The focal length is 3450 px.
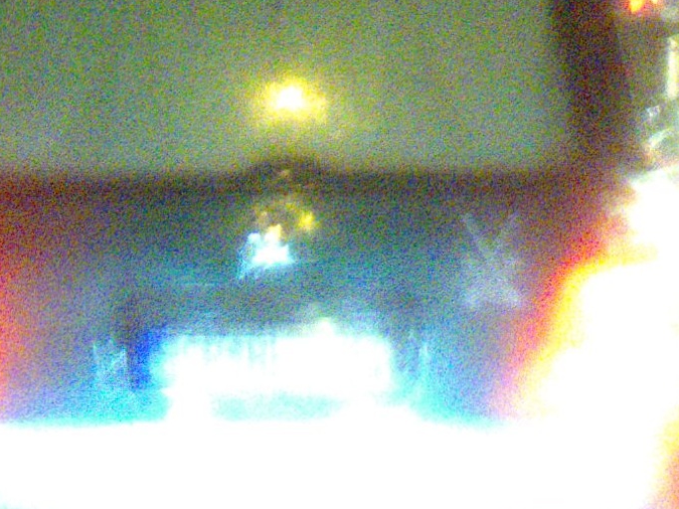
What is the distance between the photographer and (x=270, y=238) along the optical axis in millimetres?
7462

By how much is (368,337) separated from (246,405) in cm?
30

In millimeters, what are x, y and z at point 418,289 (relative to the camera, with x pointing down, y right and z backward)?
(75, 173, -7488)

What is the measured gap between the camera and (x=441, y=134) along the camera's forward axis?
7.52 metres

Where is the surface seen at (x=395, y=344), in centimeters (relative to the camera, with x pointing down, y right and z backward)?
(19, 12, -748)

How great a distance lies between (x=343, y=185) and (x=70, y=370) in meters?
0.71

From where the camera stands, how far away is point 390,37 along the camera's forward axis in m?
7.57

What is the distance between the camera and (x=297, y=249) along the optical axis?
748cm

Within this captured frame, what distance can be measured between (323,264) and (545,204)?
0.50 m

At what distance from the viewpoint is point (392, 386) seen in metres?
7.46

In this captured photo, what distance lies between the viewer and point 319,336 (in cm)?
748

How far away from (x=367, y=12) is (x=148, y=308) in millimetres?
811

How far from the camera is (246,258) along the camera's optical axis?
7470mm

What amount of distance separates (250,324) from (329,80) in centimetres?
56

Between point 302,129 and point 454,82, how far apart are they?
36 cm

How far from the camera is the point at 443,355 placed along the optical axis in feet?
24.6

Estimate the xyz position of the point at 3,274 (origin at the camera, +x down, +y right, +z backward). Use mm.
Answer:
(42, -726, -7474)

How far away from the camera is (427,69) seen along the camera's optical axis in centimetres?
760
